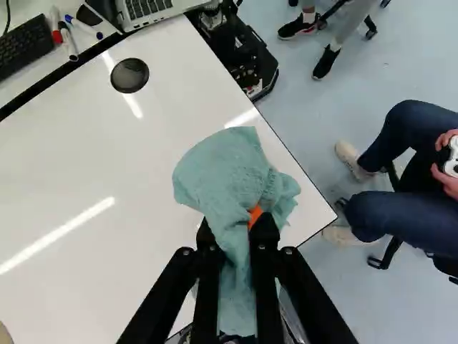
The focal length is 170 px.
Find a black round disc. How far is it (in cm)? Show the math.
Position in the image: (129, 76)
Opposite edges: (116, 89), (143, 61)
Size in the image = sqrt((143 - 116)^2 + (89 - 61)^2) = 39 px
Real size ≈ 8.9 cm
Depth = focal length * real size / size in the image = 170 * 8.9 / 39 = 38.8 cm
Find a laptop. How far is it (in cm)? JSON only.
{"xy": [147, 9], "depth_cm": 38.7}
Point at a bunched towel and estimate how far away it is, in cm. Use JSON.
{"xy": [227, 172], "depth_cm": 12.2}
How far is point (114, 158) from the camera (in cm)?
35.6
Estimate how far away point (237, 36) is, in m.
1.136
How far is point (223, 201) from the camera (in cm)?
11.5
